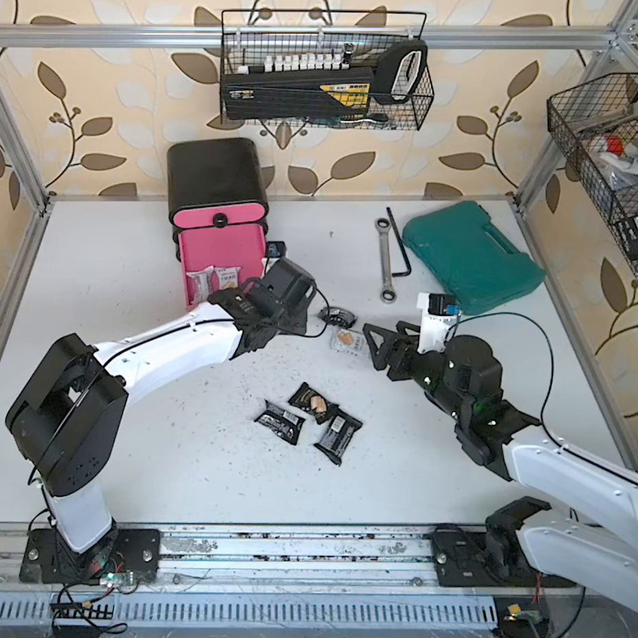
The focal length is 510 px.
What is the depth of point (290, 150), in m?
1.156
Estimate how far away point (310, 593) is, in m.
0.728
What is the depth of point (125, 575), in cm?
73.2
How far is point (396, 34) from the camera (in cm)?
91.2
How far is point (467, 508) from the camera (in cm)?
80.2
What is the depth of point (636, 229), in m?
0.732
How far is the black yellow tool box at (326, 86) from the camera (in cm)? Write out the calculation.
Actual span: about 10.8 cm
Edges: (323, 53), (330, 118)
Span in pixels = sqrt((330 - 323)^2 + (118 - 53)^2) = 65 px
Distance from the camera = focal length * actual span / span in pixels = 510 * 10.8 / 65 = 84.7 cm
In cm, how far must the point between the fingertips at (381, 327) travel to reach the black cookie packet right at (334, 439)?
20.5
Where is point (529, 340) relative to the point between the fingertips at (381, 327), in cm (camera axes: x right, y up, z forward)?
17.3, 0.3, -14.0
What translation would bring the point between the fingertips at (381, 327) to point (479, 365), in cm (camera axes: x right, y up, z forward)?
7.0, -1.5, -21.4
